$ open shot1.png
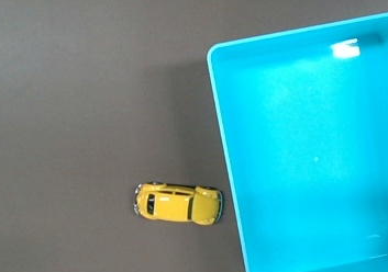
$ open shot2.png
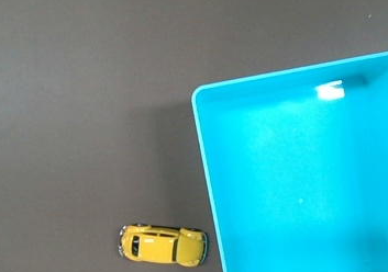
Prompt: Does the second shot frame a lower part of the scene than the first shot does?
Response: no

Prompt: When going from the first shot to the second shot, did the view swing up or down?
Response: up

